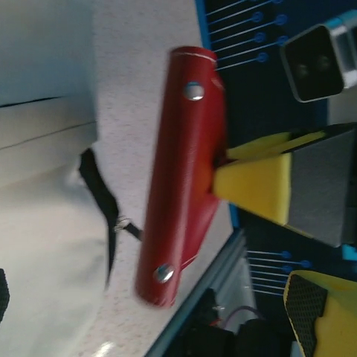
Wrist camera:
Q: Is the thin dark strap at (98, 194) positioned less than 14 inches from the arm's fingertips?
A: Yep.
